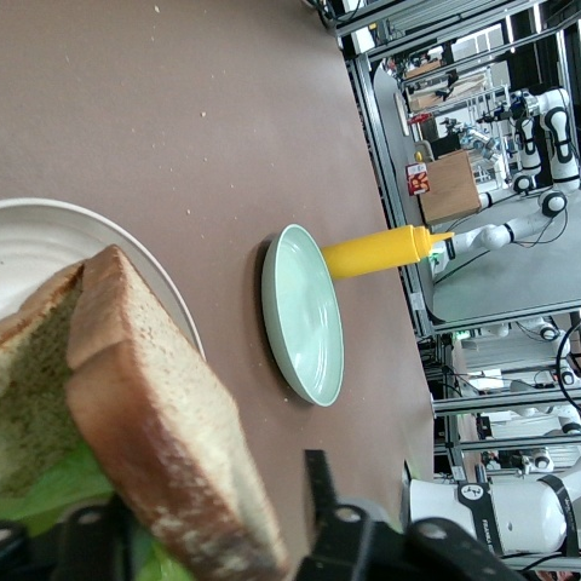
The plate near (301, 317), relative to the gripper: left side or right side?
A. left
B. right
B
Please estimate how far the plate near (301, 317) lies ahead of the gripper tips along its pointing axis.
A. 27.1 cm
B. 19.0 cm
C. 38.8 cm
C
